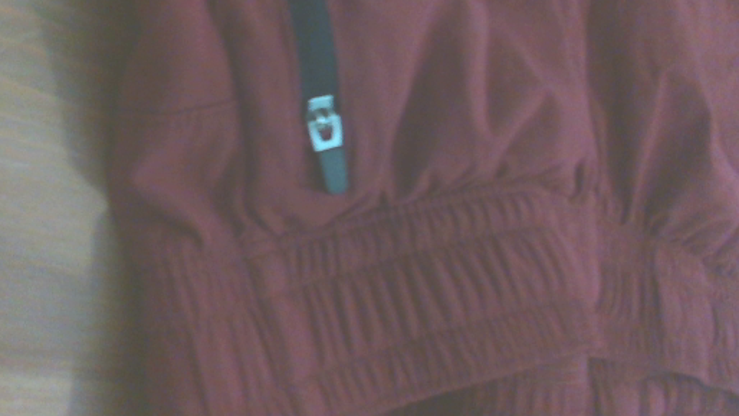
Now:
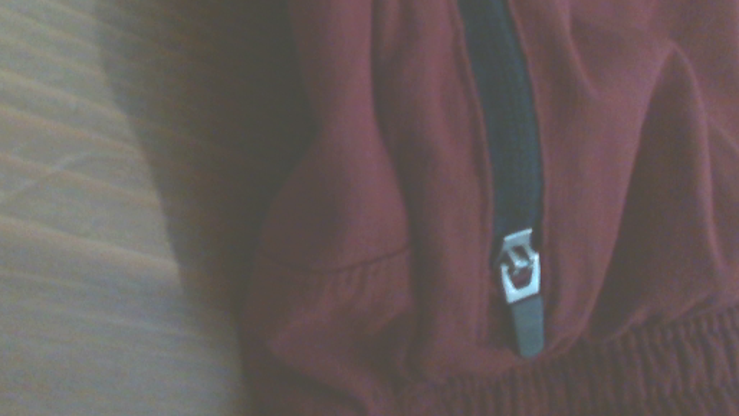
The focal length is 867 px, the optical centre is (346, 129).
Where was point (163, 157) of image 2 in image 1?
[91, 39]
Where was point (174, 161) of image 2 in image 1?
[100, 42]
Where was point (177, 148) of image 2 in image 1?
[102, 33]
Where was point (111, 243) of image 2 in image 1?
[54, 97]
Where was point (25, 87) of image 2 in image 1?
out of view
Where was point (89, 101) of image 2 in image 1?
out of view
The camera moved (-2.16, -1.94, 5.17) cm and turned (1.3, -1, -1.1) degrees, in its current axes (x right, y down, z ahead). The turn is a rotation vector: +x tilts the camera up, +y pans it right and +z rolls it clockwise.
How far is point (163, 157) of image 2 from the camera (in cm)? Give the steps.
Match in image 1: (91, 39)
Lens distortion: small
With the camera's turn undone = (91, 39) rotated by (-1.3, 1, 1.1) degrees = (109, 55)
Disparity in y = 55 − 157 = -102 px
Pixels from centre = 55 − 129 = -74 px
Depth = (focal length × move down − pixels from centre × move ahead) / disparity = (867 × (-1.94) − (-74) × 5.17) / (-102) = (-1681.98 − (-382.58)) / (-102) = -1299.4 / (-102) = 12.7 cm
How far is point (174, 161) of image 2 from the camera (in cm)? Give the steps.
Match in image 1: (100, 42)
Lens distortion: small
With the camera's turn undone = (100, 42) rotated by (-1.3, 1, 1.1) degrees = (118, 58)
Disparity in y = 58 − 161 = -103 px
Pixels from centre = 58 − 129 = -71 px
Depth = (focal length × move down − pixels from centre × move ahead) / disparity = (867 × (-1.94) − (-71) × 5.17) / (-103) = (-1681.98 − (-367.07)) / (-103) = -1314.91 / (-103) = 12.8 cm
